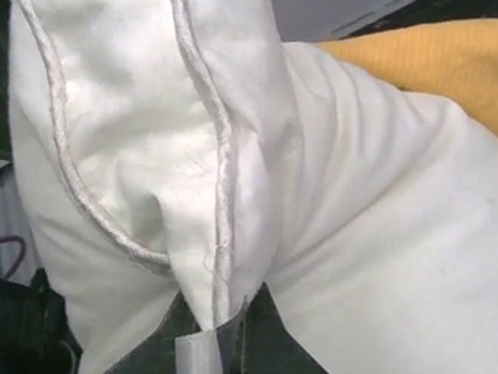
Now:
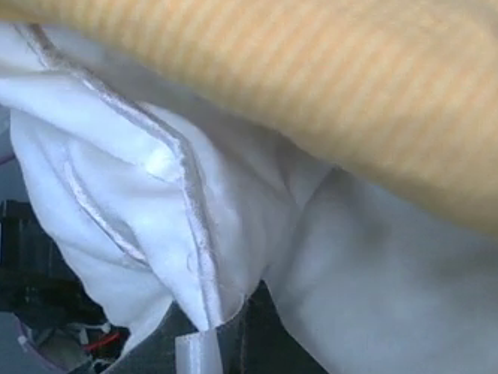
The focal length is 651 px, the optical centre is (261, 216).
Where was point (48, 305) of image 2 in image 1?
[8, 371]
